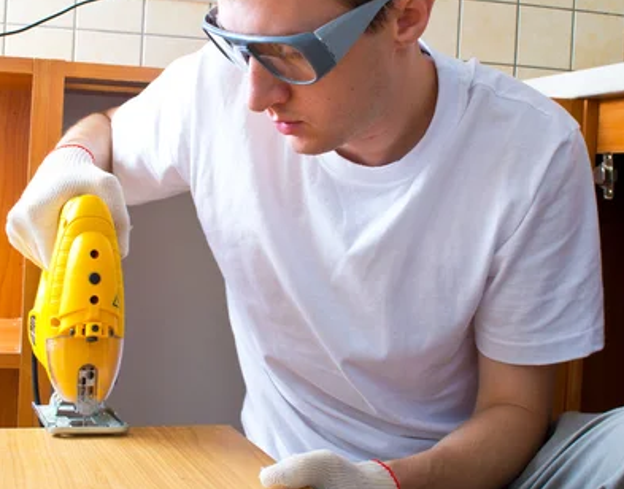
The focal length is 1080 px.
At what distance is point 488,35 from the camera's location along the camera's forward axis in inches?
95.8

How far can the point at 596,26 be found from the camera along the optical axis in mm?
2501

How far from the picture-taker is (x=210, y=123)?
123cm

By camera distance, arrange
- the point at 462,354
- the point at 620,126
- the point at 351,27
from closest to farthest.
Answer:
1. the point at 351,27
2. the point at 462,354
3. the point at 620,126

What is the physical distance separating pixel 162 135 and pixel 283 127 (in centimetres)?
24

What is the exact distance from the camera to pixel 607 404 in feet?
6.02

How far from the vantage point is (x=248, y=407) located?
4.51 feet

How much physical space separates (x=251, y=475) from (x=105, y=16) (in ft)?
5.13

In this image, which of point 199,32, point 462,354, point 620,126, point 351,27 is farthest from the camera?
point 199,32

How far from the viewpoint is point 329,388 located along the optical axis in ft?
4.03

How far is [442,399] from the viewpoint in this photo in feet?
4.07

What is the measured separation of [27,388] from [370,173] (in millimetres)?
616

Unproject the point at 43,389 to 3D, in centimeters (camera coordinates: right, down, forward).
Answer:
(-37, 20, 153)

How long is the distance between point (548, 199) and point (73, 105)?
1057mm

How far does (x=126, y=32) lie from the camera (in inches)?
87.7

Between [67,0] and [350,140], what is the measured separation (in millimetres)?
1250

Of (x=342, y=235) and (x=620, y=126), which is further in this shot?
(x=620, y=126)

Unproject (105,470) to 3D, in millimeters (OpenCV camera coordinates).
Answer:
(-158, 173, 842)

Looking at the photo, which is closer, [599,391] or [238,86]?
[238,86]

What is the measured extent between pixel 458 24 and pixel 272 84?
1470mm

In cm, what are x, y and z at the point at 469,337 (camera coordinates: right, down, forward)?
(18, 10, 122)

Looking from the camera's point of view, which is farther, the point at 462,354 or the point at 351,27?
the point at 462,354

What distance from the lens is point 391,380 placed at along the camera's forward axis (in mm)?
1209
